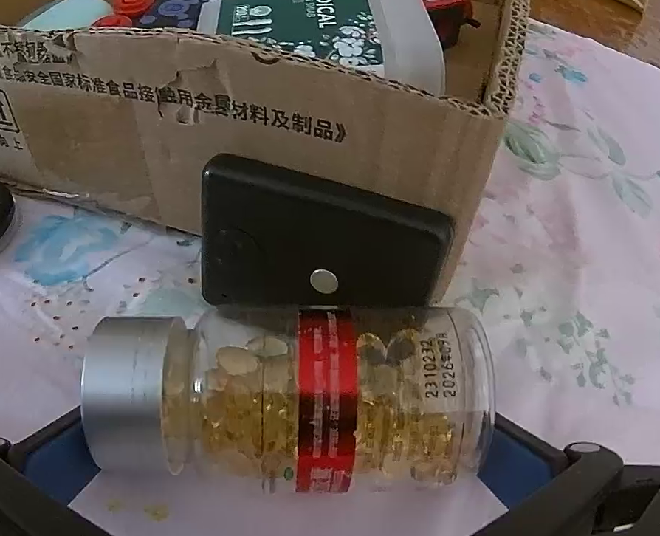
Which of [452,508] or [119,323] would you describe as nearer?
[119,323]

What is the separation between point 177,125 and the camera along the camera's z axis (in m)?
0.144

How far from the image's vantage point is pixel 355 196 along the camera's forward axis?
0.454ft

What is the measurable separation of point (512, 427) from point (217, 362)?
0.066 meters

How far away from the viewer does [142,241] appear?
0.612 feet

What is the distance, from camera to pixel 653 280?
195 millimetres

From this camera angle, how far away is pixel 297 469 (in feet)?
0.355

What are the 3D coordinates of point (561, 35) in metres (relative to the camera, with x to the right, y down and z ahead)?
(0.155, -0.153, 0.318)

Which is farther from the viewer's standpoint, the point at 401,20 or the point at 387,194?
the point at 401,20

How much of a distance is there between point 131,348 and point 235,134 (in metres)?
0.064

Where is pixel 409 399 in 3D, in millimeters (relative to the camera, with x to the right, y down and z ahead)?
(17, 27, 111)

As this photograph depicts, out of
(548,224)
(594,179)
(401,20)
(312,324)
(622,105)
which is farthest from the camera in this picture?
(622,105)

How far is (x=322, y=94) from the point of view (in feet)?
0.407

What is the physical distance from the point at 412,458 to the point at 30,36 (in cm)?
15.3

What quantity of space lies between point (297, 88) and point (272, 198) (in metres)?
0.030

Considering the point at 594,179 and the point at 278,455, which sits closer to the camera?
the point at 278,455

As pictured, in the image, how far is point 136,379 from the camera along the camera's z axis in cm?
10.4

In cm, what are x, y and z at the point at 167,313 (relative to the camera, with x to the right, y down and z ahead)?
(-5.1, 1.4, 16.9)

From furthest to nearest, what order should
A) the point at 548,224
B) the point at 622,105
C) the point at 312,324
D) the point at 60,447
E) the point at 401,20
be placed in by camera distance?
the point at 622,105 → the point at 548,224 → the point at 401,20 → the point at 312,324 → the point at 60,447

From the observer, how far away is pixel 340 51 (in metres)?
0.166

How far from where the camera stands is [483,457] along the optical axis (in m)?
0.115

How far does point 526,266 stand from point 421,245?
7.4cm

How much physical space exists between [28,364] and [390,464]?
0.117m
